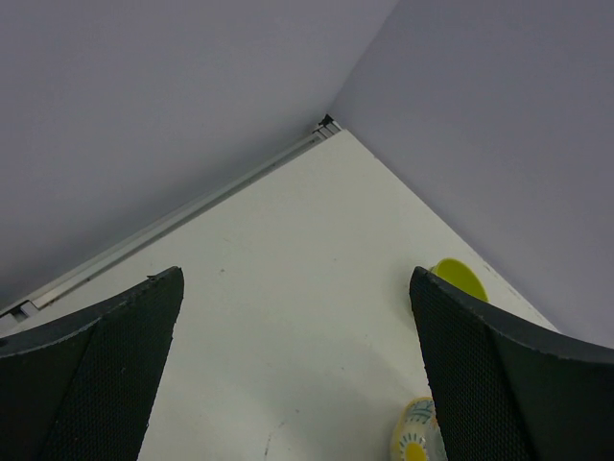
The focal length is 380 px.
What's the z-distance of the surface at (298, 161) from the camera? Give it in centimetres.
68.6 centimetres.
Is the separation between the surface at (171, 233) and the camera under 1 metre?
Yes.
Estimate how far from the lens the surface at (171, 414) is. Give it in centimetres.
37.0 centimetres.
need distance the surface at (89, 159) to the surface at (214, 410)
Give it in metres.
0.278 metres.
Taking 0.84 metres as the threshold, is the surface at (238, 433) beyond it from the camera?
No.
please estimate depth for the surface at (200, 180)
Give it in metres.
0.557 metres.
